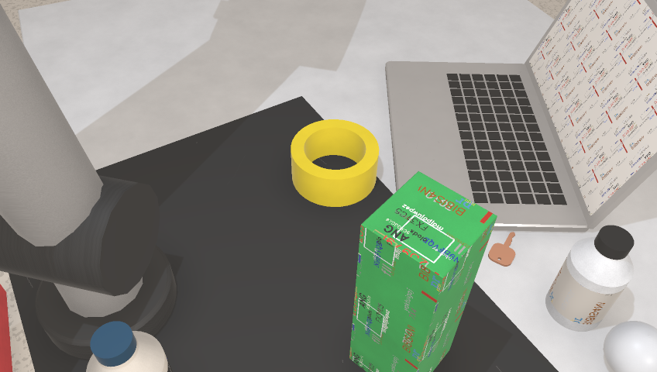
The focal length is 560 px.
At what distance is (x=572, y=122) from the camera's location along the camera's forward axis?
2.387ft

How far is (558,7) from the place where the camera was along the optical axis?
2.49m

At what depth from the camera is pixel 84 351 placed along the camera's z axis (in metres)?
0.53

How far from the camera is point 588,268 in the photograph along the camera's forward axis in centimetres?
52.0

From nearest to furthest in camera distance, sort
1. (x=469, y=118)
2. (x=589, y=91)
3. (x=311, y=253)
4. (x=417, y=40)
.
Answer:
(x=311, y=253), (x=589, y=91), (x=469, y=118), (x=417, y=40)

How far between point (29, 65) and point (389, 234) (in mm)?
260

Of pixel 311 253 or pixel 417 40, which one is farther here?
pixel 417 40

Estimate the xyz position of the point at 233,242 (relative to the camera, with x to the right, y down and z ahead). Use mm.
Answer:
(-109, 65, 647)

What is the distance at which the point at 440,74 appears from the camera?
858 millimetres

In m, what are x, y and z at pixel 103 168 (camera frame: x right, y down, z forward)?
(-0.290, -0.022, 0.725)

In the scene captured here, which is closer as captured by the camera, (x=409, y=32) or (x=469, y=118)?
(x=469, y=118)

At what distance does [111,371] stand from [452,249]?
0.26 metres

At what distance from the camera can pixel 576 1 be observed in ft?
2.56

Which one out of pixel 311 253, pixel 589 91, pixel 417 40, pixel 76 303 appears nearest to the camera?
pixel 76 303

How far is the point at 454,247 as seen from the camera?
38.7 cm

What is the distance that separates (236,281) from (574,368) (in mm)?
352

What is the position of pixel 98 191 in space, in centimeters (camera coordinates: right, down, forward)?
(-18.7, 0.4, 45.8)

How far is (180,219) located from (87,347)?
0.19 metres

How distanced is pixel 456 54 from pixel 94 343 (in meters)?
0.71

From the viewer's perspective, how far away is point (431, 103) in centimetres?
80.8

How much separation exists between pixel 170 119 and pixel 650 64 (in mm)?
604

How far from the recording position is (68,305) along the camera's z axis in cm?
53.6
